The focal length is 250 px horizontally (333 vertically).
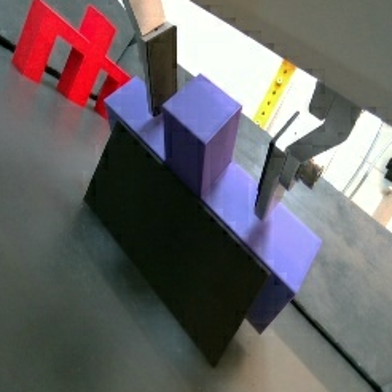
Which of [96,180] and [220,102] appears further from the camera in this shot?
[96,180]

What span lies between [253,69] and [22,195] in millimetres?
1446

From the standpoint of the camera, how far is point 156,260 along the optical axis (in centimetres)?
15.0

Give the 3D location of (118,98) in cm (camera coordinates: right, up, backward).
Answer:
(-5.6, 5.3, -18.0)

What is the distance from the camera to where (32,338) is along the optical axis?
82 mm

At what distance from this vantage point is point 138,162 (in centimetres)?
15.8

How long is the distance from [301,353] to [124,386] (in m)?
0.195

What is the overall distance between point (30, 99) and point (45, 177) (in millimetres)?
132

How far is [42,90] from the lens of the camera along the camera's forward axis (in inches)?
11.84

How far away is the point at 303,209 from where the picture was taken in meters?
0.404

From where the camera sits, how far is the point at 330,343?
315 mm

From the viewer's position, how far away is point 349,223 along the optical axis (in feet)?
1.304

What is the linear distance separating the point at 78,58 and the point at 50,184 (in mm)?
239

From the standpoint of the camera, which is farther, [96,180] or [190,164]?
[96,180]

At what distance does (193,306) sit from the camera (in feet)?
0.456

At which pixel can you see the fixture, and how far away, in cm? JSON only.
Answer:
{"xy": [169, 255], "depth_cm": 14.7}

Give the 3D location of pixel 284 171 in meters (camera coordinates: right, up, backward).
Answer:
(0.036, 0.008, -0.103)

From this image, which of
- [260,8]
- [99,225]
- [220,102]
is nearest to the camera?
[260,8]
